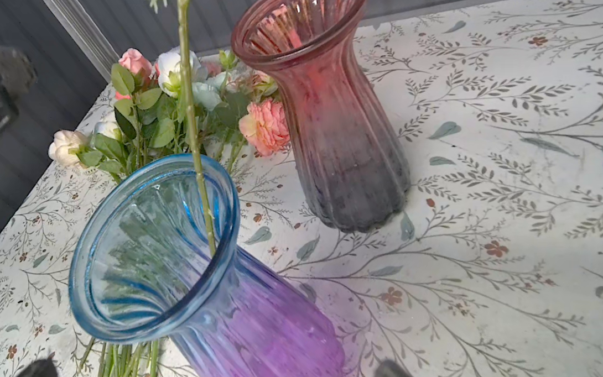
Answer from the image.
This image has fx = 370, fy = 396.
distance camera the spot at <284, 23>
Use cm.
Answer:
29.8cm
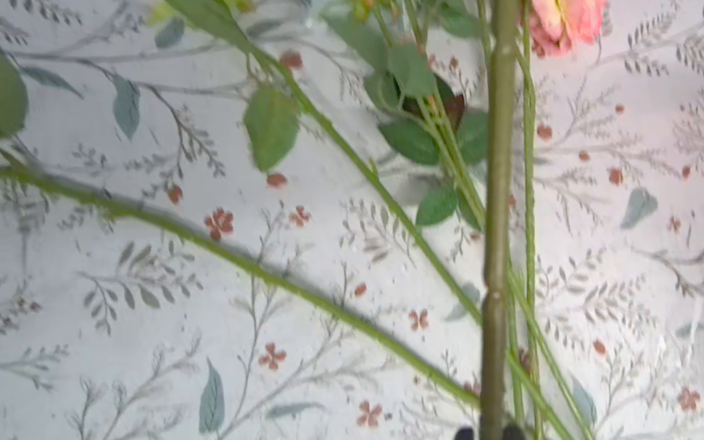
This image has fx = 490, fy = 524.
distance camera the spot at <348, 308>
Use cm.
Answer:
30.3cm
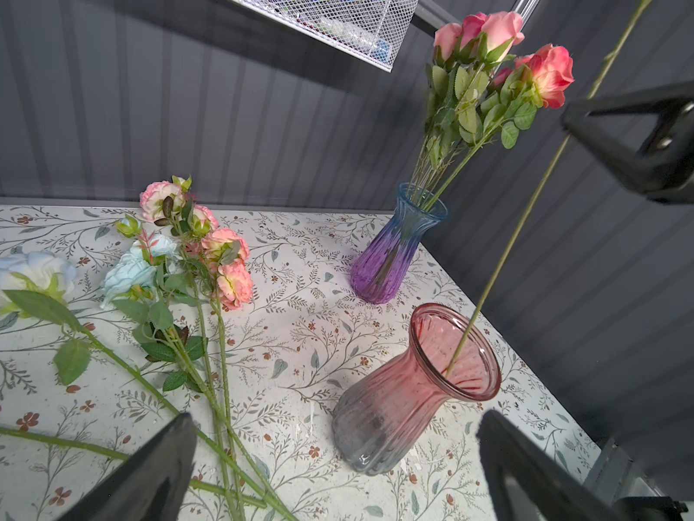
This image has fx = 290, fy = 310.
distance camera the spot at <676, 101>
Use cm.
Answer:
20.4cm
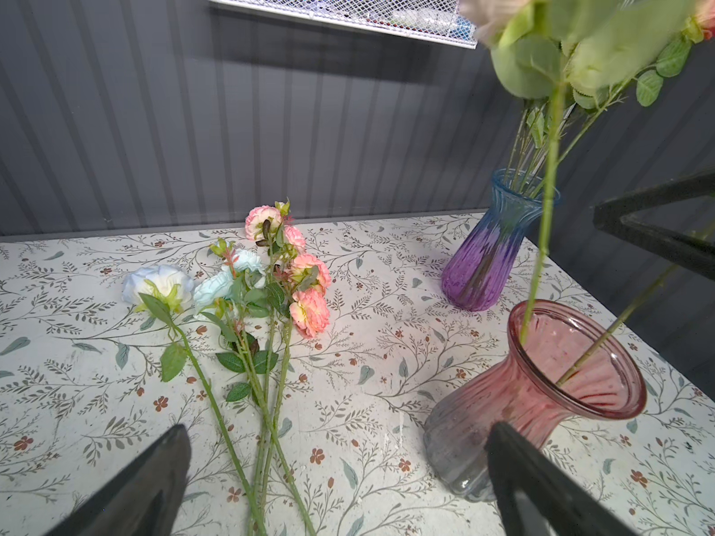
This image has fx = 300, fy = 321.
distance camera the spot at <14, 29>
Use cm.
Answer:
36.4cm
